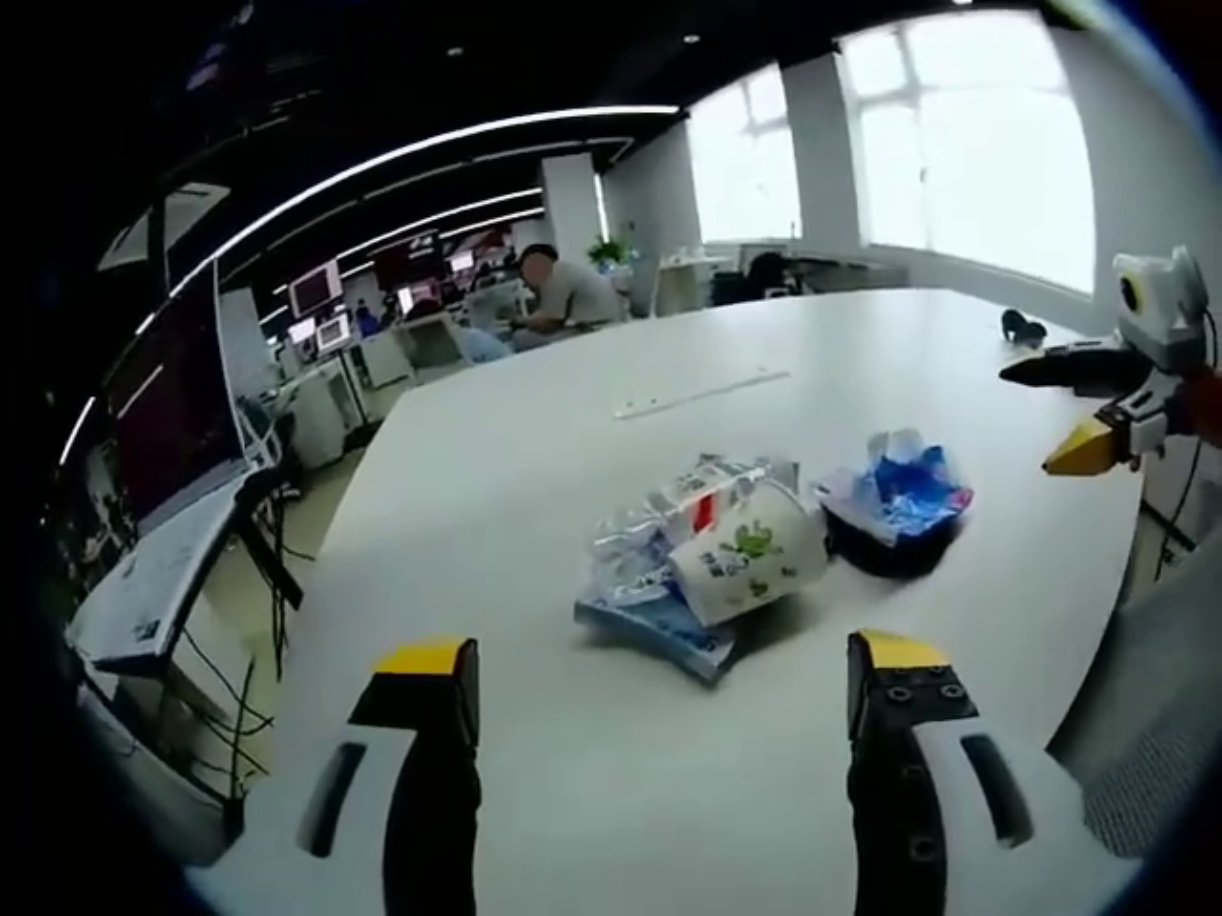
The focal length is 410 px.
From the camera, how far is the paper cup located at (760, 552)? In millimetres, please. 221 mm
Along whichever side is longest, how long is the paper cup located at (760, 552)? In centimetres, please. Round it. 9 cm
